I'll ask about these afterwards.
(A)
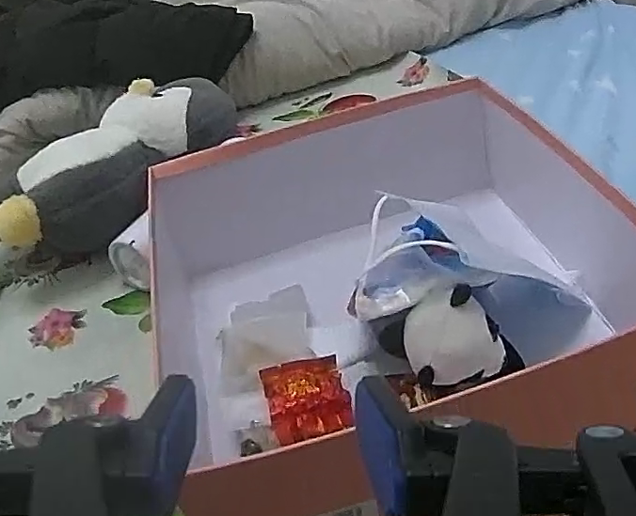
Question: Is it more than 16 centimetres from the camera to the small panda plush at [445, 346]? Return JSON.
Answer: {"estimate": true}

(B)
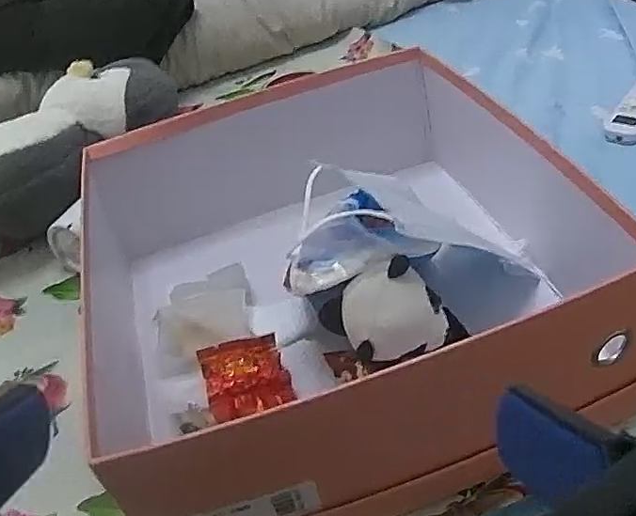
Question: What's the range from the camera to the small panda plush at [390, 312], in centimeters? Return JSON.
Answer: {"estimate_cm": 38.7}

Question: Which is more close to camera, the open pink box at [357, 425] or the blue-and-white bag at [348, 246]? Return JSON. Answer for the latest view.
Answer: {"estimate": "open pink box"}

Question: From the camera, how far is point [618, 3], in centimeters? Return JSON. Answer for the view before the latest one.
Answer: {"estimate_cm": 100.0}

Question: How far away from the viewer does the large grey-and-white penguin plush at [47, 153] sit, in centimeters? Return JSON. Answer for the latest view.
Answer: {"estimate_cm": 62.8}

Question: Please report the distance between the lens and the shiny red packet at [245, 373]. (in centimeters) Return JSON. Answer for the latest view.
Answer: {"estimate_cm": 43.5}

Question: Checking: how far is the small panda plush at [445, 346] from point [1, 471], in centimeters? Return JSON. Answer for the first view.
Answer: {"estimate_cm": 33.0}

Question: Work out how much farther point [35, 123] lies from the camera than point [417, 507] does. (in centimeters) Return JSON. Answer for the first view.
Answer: {"estimate_cm": 73.1}

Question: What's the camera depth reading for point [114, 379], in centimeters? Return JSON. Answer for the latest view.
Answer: {"estimate_cm": 39.2}

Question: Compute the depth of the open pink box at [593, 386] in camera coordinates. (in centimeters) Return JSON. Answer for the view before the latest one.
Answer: {"estimate_cm": 33.7}

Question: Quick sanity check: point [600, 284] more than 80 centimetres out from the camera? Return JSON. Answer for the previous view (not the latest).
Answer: {"estimate": false}

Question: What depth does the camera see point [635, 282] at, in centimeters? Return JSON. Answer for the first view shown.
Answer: {"estimate_cm": 42.5}

